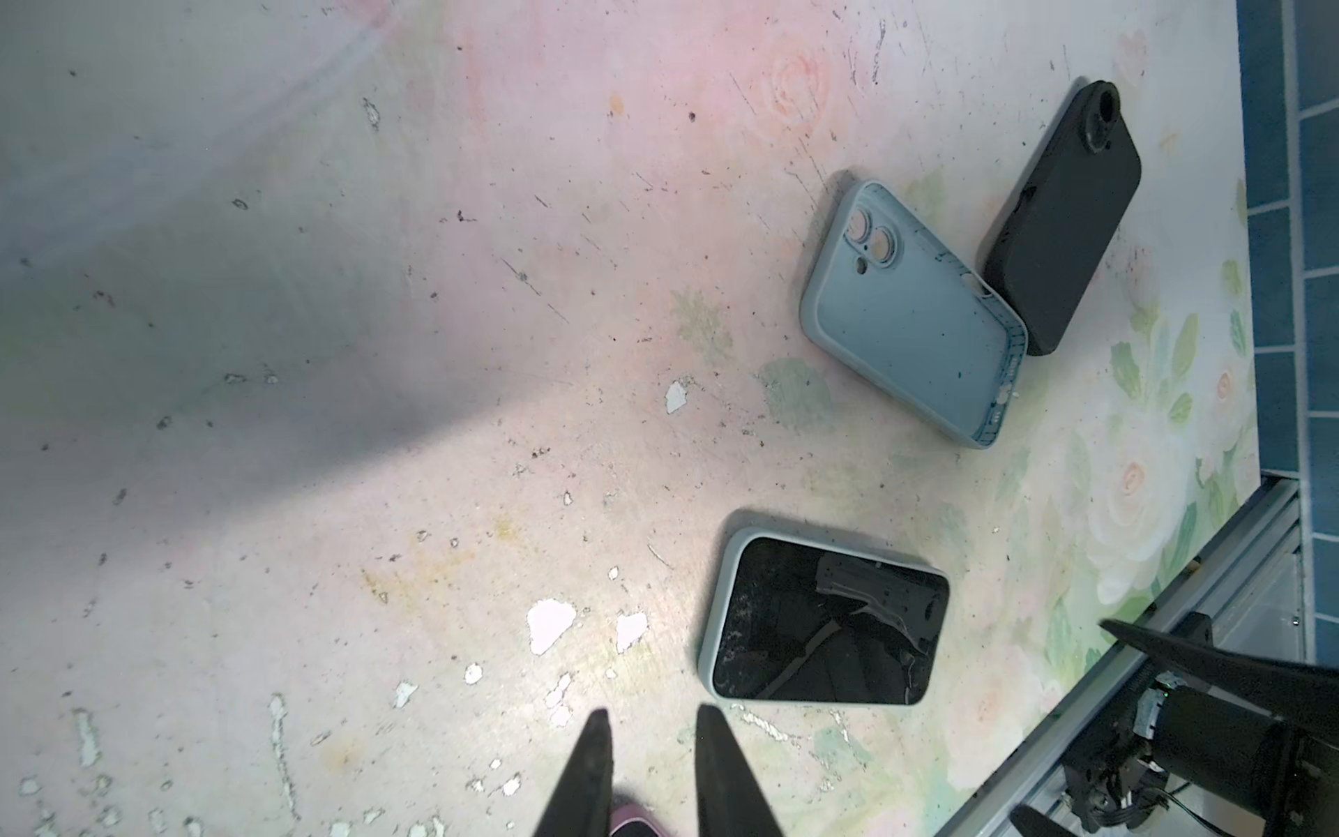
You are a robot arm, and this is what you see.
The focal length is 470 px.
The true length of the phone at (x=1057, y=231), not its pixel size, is 5.6 in.
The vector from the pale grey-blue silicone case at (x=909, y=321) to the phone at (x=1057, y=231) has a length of 4.7 in.
